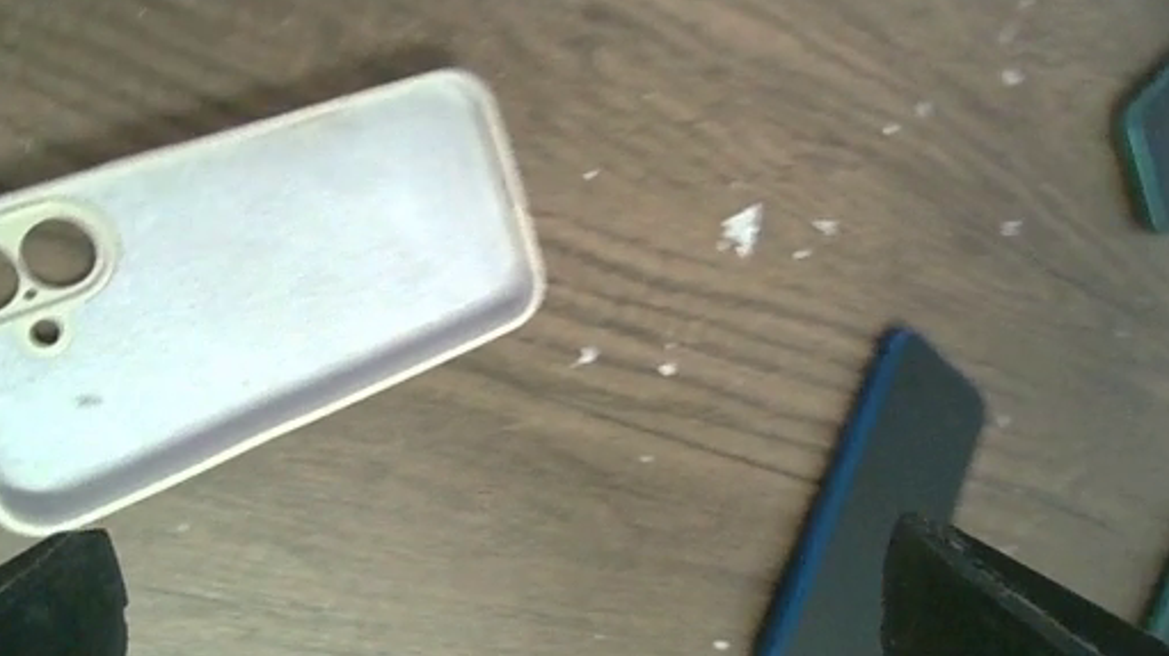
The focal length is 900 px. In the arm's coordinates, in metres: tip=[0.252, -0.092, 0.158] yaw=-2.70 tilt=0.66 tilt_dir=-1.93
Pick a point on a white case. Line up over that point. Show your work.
White case: at (259, 302)
Spot straight below the gripper: (212, 395)
Gap right in the picture ~ 0.012 m
Gap up in the picture ~ 0.023 m
Picture right, in the arm's axes = (cos(yaw), sin(yaw)) = (cos(-2.70), sin(-2.70)) = (-0.904, -0.427)
Picture up, in the arm's axes = (-sin(yaw), cos(yaw)) = (0.427, -0.904)
Move = gap right * picture right + gap up * picture up = 0.012 * (-0.904, -0.427) + 0.023 * (0.427, -0.904) = (-0.001, -0.026) m
New position = tip + move = (0.252, -0.092) + (-0.001, -0.026) = (0.251, -0.118) m
Distance to move = sqrt((-0.001)**2 + (-0.026)**2) = 0.026 m
Lined up before the move (within 0.02 m)? 0.026 >= 0.02, so no
